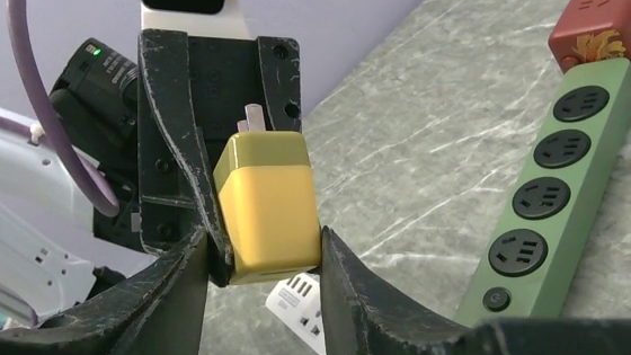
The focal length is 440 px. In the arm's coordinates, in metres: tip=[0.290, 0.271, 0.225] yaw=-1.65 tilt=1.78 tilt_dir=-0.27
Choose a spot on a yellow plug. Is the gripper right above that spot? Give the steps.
Yellow plug: at (264, 176)
Spot straight below the gripper: (263, 240)
Offset right in the picture ~ 0.017 m
Offset up in the picture ~ 0.002 m
Picture right, in the arm's axes = (cos(yaw), sin(yaw)) = (cos(-1.65), sin(-1.65)) = (-0.079, -0.997)
Picture up, in the arm's axes = (-sin(yaw), cos(yaw)) = (0.997, -0.079)
Move = offset right * picture right + offset up * picture up = 0.017 * (-0.079, -0.997) + 0.002 * (0.997, -0.079) = (0.001, -0.017) m
Target = tip + move = (0.290, 0.271) + (0.001, -0.017) = (0.291, 0.254) m
Distance to move = sqrt(0.001**2 + (-0.017)**2) = 0.017 m
Lined up (within 0.02 m)? 0.017 < 0.02, so yes
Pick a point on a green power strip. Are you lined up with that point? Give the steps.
Green power strip: at (530, 262)
Spot straight below the gripper: (263, 240)
Offset right in the picture ~ 0.060 m
Offset up in the picture ~ 0.089 m, ignoring height (the point only appears below the landing spot because of the viewpoint)
Picture right, in the arm's axes = (cos(yaw), sin(yaw)) = (cos(-1.65), sin(-1.65)) = (-0.079, -0.997)
Picture up, in the arm's axes = (-sin(yaw), cos(yaw)) = (0.997, -0.079)
Move = offset right * picture right + offset up * picture up = 0.060 * (-0.079, -0.997) + 0.089 * (0.997, -0.079) = (0.084, -0.067) m
Target = tip + move = (0.290, 0.271) + (0.084, -0.067) = (0.374, 0.204) m
Distance to move = sqrt(0.084**2 + (-0.067)**2) = 0.107 m
Lined up (within 0.02 m)? 0.107 >= 0.02, so no
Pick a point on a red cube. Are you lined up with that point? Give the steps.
Red cube: at (592, 30)
Spot straight below the gripper: (263, 240)
Offset right in the picture ~ 0.189 m
Offset up in the picture ~ 0.232 m
Picture right, in the arm's axes = (cos(yaw), sin(yaw)) = (cos(-1.65), sin(-1.65)) = (-0.079, -0.997)
Picture up, in the arm's axes = (-sin(yaw), cos(yaw)) = (0.997, -0.079)
Move = offset right * picture right + offset up * picture up = 0.189 * (-0.079, -0.997) + 0.232 * (0.997, -0.079) = (0.216, -0.207) m
Target = tip + move = (0.290, 0.271) + (0.216, -0.207) = (0.506, 0.064) m
Distance to move = sqrt(0.216**2 + (-0.207)**2) = 0.299 m
Lined up (within 0.02 m)? 0.299 >= 0.02, so no
